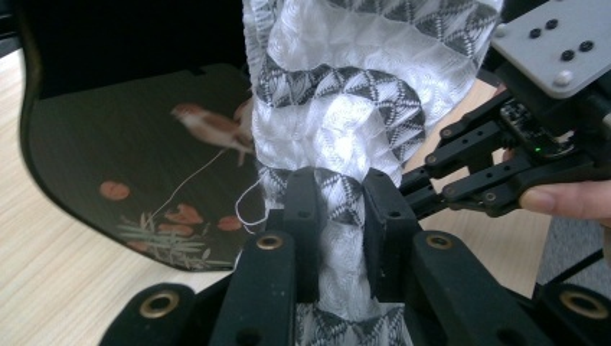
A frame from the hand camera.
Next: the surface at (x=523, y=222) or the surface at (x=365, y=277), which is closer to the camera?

the surface at (x=365, y=277)

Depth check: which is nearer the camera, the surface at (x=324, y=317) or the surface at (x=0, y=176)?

the surface at (x=324, y=317)

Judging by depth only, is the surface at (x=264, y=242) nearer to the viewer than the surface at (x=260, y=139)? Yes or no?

yes

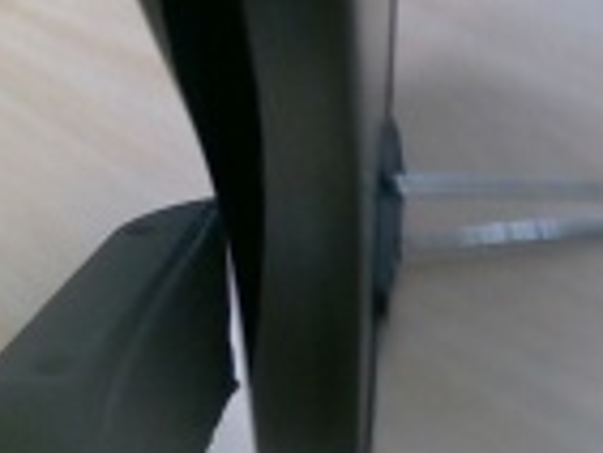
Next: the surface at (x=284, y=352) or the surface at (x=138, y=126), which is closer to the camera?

the surface at (x=284, y=352)

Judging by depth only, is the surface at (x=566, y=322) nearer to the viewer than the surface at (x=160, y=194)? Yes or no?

yes

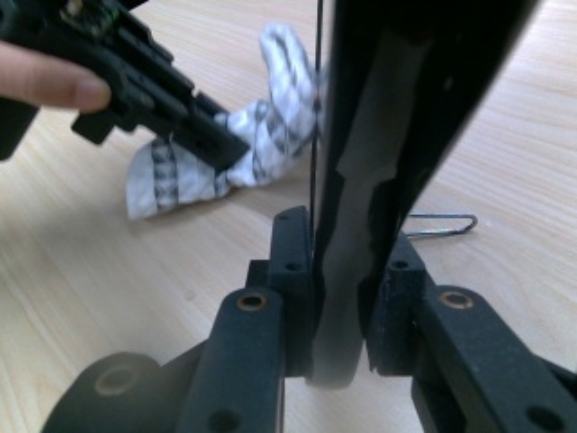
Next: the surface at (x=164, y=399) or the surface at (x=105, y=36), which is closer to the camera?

the surface at (x=164, y=399)

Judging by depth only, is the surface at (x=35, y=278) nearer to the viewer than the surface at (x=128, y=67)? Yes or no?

no

